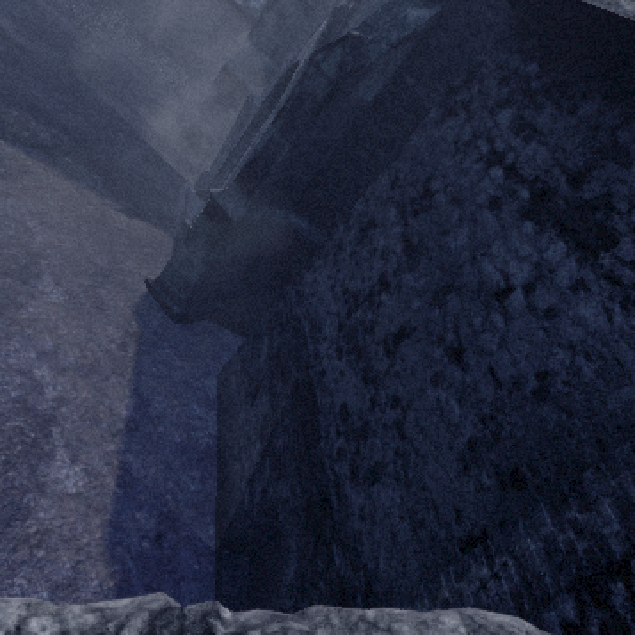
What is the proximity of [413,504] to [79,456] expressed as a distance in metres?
4.48

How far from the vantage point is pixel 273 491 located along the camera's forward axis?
666cm

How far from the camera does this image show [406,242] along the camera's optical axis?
6.65 m

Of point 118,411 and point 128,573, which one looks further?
point 118,411

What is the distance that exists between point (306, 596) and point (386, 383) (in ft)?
7.28

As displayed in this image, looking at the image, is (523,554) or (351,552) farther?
(351,552)

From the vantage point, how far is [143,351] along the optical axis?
9.24 m

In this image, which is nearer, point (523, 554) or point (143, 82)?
point (523, 554)

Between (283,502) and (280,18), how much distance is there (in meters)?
12.8

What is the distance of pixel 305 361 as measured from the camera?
7.38 meters

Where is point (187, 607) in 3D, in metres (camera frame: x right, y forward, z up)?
(-0.50, 2.14, -1.13)

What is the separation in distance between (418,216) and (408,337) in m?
1.70

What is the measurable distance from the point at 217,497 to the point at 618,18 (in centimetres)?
714

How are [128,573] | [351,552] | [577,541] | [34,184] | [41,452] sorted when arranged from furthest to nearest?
[34,184] > [41,452] > [128,573] > [351,552] > [577,541]

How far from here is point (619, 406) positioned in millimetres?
3508

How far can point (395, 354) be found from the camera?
5774 mm

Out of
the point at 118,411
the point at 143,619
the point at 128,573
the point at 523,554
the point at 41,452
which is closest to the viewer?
the point at 143,619

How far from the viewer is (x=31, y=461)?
260 inches

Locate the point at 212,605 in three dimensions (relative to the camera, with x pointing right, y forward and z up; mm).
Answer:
(-409, 2148, -1132)

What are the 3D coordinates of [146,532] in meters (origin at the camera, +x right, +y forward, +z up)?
(-2.08, 6.83, -2.65)

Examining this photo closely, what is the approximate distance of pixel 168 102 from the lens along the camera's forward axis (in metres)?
18.4

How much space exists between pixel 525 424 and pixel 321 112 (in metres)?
6.09

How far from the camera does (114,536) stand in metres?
6.54
